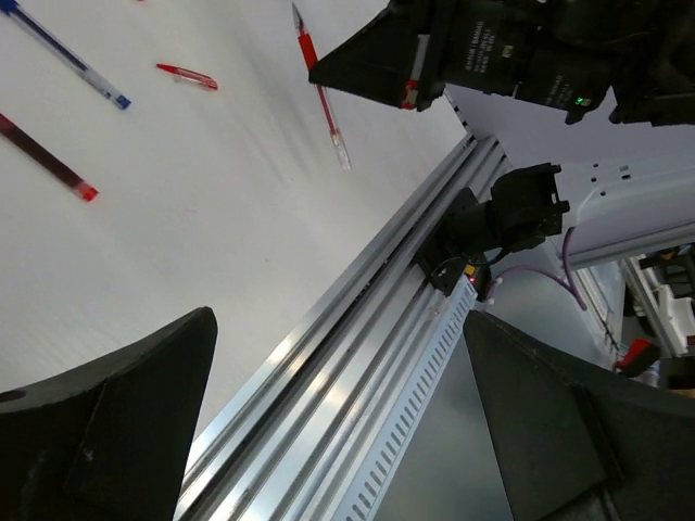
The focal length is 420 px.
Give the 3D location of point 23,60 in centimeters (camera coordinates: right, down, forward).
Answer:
(-21.5, -13.5, 27.7)

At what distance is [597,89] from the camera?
26.6cm

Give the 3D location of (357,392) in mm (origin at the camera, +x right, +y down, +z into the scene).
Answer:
(8, 121, 402)

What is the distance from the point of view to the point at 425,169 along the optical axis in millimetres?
596

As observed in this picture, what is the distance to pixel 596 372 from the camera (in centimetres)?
9.0

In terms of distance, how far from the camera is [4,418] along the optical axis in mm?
56

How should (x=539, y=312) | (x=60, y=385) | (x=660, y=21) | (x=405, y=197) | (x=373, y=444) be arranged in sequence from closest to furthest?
(x=60, y=385) < (x=660, y=21) < (x=373, y=444) < (x=405, y=197) < (x=539, y=312)

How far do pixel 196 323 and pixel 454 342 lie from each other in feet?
1.467

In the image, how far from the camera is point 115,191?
0.296 meters

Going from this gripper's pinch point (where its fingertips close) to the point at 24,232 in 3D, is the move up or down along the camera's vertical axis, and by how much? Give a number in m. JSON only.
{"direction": "up", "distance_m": 0.039}

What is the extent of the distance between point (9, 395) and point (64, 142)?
269mm

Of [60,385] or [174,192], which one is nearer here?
[60,385]

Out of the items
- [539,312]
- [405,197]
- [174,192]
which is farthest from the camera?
[539,312]

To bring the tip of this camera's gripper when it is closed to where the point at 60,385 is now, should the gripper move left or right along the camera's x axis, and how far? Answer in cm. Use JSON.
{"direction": "left", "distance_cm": 5.3}

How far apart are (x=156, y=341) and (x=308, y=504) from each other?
28.6 cm

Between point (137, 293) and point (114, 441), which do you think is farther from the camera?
point (137, 293)

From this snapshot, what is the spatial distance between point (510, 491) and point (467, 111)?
789 millimetres

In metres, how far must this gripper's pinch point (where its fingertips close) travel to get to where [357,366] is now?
0.274

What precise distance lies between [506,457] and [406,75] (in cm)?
26.0

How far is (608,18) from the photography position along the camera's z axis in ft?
0.741

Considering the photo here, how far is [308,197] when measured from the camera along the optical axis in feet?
1.395

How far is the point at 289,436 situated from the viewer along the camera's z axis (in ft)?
1.127

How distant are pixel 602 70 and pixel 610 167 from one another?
0.217 meters

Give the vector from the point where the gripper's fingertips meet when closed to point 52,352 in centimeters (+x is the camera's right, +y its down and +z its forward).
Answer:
(-17.3, 3.3, 9.8)

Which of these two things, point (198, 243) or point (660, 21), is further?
point (198, 243)

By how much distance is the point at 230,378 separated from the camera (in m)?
0.320

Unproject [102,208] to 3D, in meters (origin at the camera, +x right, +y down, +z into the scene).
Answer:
(-0.169, -0.038, 0.287)
